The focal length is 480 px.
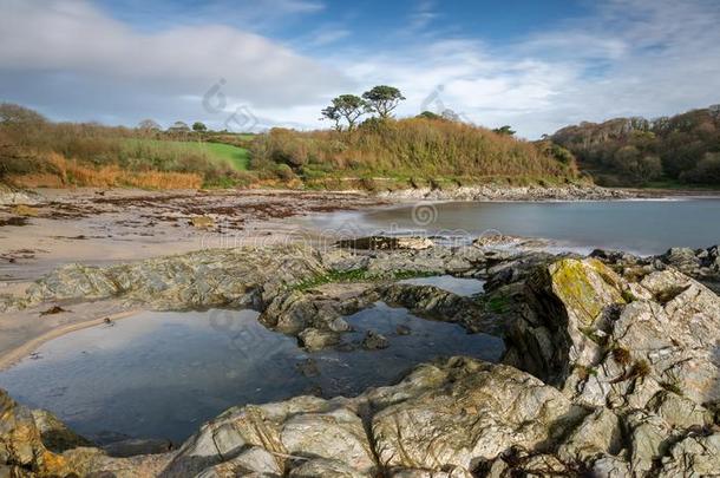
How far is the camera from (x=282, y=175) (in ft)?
157

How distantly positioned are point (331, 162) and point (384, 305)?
45.0 m

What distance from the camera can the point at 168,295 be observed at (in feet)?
38.5

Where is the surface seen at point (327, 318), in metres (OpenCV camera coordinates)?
(-0.68, 1.65, 10.12)

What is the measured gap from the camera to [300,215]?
3067 centimetres

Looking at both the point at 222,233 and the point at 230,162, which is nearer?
the point at 222,233

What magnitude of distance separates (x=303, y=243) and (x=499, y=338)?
1063 centimetres

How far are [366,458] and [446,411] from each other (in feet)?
3.33

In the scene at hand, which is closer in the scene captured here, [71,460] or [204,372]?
[71,460]

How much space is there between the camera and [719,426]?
4.94 metres

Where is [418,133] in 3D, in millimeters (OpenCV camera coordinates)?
(7748, -13932, 64250)

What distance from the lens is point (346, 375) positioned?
797cm

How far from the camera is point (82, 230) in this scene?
19359 mm

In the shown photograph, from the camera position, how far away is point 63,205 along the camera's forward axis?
82.5 feet

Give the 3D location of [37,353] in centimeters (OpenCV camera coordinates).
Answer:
(-547, 194, 821)

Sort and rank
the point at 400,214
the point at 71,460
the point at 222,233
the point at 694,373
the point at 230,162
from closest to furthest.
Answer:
the point at 71,460 → the point at 694,373 → the point at 222,233 → the point at 400,214 → the point at 230,162

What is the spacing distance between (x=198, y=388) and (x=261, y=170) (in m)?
42.1

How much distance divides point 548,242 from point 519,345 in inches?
695

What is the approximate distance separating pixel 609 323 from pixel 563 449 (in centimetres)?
215

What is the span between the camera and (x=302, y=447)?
4238 mm

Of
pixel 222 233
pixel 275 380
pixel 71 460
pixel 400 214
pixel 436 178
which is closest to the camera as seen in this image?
pixel 71 460

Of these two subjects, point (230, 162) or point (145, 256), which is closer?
point (145, 256)

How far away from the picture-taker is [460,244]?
21.9 m
